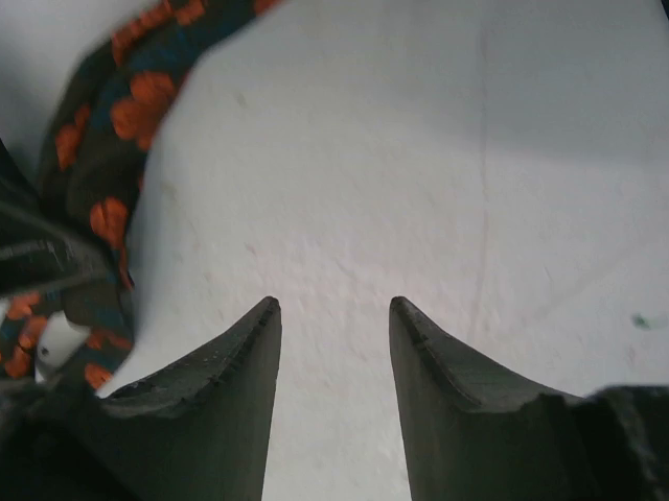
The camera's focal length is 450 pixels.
Q1. For pixel column 348, row 80 and pixel column 638, row 94, whose distance to the camera is larger?
A1. Pixel column 348, row 80.

Q2. For pixel column 4, row 263 and pixel column 521, row 104, whose distance to the camera is larger?
A2. Pixel column 4, row 263.

Q3. For pixel column 419, row 439 and pixel column 157, row 243, whose distance to the camera is larger?
A3. Pixel column 157, row 243.

Q4. what is distance of pixel column 483, row 52 to the camera
A4. 6.8 inches.

Q5. how far is pixel column 638, row 94 from pixel column 348, row 80 in real life
A5. 4.3 inches.

